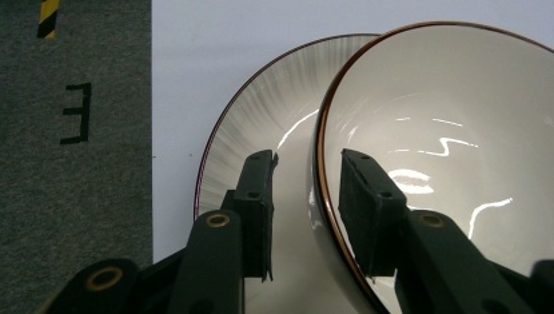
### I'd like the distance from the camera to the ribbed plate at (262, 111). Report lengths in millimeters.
142 mm.

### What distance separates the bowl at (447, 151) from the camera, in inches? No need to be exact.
6 in.

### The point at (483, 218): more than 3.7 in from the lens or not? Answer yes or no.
Yes.

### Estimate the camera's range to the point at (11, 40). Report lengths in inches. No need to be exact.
35 in.

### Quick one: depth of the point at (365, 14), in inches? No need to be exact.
8 in.

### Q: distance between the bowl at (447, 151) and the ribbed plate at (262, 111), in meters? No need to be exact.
0.09 m.

